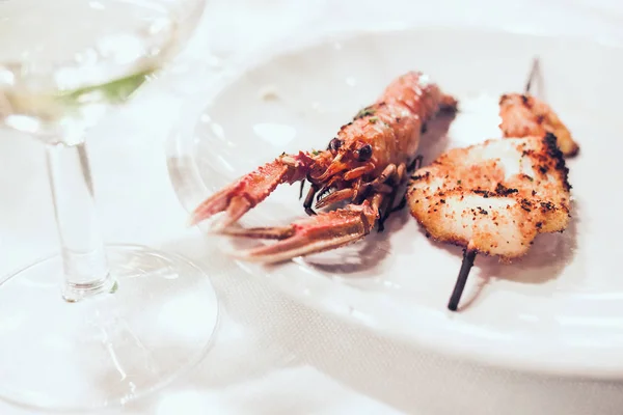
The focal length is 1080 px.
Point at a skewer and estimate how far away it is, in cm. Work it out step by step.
Position in the image: (472, 252)
Edge pixels: (452, 310), (537, 57)
Apparent span = √((537 − 452)² + (310 − 57)²) = 267 px
Real span ≈ 9.4 cm
Distance from the camera = focal length × real span ÷ apparent span = 1080 × 9.4 ÷ 267 = 38.0 cm
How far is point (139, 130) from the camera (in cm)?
50.7
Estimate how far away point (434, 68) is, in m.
0.539
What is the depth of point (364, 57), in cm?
53.6
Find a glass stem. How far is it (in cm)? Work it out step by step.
Position in the image: (78, 223)
Edge pixels: (63, 144), (88, 296)
Apparent span = √((88 − 63)² + (296 − 144)²) = 154 px
Real span ≈ 5.5 cm
Distance from the camera = focal length × real span ÷ apparent span = 1080 × 5.5 ÷ 154 = 38.6 cm
